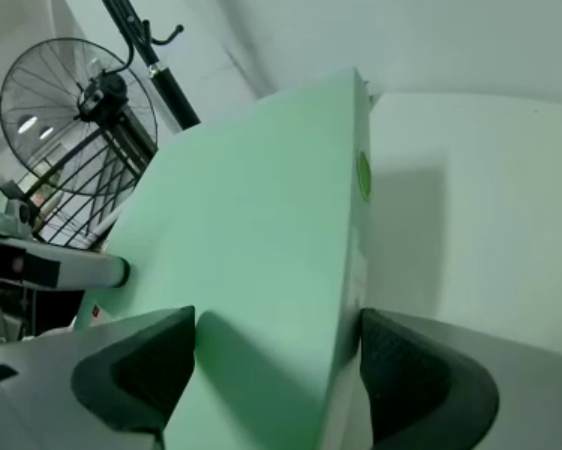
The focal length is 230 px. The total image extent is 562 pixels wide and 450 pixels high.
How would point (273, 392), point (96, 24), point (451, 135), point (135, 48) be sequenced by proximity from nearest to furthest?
point (273, 392) → point (451, 135) → point (135, 48) → point (96, 24)

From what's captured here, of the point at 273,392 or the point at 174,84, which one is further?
the point at 174,84

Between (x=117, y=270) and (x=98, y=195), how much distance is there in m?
3.641

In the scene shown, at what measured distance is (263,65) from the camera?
476 millimetres

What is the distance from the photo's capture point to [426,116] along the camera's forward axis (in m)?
0.266

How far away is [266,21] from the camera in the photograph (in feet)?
1.234

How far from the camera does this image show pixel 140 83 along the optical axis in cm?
96.9

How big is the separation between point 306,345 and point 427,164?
22.9cm

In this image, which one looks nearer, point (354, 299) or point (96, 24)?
point (354, 299)

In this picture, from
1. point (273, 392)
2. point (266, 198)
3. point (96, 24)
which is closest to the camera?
point (273, 392)

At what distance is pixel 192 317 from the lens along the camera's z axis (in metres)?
0.092

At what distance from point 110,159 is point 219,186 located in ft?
11.590

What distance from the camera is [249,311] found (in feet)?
0.305

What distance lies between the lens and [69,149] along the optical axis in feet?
7.118

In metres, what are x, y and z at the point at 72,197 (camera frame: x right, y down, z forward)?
(-2.864, -0.318, 2.436)

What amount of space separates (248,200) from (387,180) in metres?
0.174

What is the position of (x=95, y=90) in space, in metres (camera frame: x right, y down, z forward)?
(-0.696, -0.485, 0.610)

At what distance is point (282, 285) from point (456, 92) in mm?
410

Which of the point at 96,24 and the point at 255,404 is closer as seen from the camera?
the point at 255,404

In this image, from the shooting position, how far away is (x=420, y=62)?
279mm

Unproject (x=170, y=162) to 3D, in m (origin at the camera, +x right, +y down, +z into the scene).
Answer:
(-0.086, -0.047, 0.160)

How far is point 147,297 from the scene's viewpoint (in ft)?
0.386

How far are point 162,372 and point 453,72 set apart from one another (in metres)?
0.463
